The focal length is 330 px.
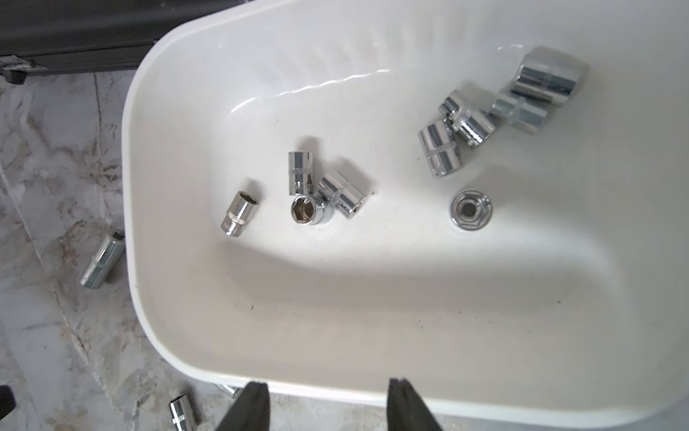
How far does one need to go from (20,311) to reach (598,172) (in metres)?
0.459

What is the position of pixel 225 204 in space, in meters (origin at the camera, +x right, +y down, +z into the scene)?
(-0.083, -0.007, 0.222)

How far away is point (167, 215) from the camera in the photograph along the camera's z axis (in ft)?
0.606

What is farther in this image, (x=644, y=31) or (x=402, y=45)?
(x=402, y=45)

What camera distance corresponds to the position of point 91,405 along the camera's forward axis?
0.270 meters

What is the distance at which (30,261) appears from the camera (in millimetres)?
288

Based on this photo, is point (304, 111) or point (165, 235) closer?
point (165, 235)

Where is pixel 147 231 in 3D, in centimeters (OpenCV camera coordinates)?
(-10.8, 0.8, 17.4)

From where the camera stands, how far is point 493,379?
0.134 meters

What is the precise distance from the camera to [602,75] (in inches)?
6.11

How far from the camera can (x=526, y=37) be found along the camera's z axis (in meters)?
0.167

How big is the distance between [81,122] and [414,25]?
28.1 cm

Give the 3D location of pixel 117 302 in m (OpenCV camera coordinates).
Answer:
(-0.187, 0.066, 0.260)

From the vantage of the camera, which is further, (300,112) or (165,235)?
(300,112)

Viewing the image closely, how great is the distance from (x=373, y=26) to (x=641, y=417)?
6.96 inches

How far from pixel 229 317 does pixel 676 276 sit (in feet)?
0.679

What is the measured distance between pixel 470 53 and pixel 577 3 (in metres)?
0.047

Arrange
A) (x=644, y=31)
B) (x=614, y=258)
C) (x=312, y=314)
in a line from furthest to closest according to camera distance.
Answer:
1. (x=312, y=314)
2. (x=614, y=258)
3. (x=644, y=31)

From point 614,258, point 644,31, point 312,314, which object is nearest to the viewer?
point 644,31

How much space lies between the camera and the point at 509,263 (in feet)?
0.580

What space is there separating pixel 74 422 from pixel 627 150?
1.423 ft

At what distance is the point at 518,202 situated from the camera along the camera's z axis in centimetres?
17.5

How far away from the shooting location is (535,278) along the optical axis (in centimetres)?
17.3
